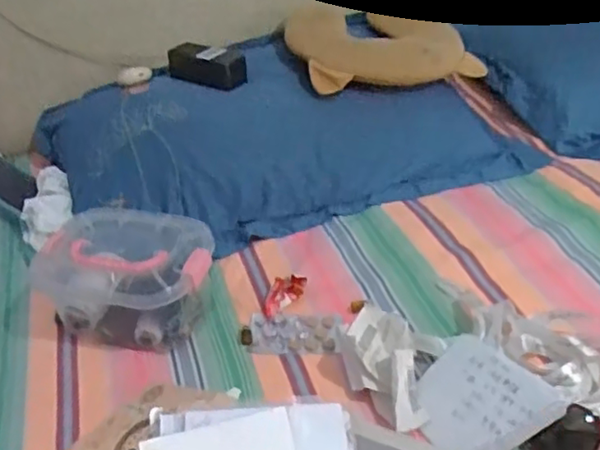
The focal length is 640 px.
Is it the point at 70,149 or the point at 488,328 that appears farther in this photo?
the point at 70,149

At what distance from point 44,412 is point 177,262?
0.209 meters

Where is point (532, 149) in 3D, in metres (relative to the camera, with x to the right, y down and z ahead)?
(0.372, -0.120, 1.023)

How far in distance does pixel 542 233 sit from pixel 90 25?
32.57 inches

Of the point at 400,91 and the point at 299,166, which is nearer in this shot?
the point at 299,166

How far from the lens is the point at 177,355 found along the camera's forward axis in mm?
738

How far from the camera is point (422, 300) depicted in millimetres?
772

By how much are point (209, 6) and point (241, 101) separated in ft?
0.846

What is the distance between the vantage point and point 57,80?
1122mm

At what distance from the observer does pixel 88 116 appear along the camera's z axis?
1.009 m

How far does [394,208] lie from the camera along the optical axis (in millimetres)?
943

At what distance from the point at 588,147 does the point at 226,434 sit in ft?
2.824

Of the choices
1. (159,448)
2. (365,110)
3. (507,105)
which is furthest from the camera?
(507,105)

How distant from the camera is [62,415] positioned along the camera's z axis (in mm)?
664

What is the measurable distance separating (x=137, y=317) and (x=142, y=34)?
2.007 ft

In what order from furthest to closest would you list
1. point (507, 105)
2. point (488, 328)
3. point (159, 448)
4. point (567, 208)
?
point (507, 105) > point (567, 208) > point (488, 328) > point (159, 448)

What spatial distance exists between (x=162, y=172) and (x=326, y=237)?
0.819ft

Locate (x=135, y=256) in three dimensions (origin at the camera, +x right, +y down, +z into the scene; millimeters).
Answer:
(-201, 39, 777)

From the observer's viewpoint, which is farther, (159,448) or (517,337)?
(517,337)

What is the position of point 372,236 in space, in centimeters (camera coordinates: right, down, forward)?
(10.2, 1.6, 89.4)

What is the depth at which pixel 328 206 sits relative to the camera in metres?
0.932

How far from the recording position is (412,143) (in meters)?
1.005

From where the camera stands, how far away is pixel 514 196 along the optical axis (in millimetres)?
922
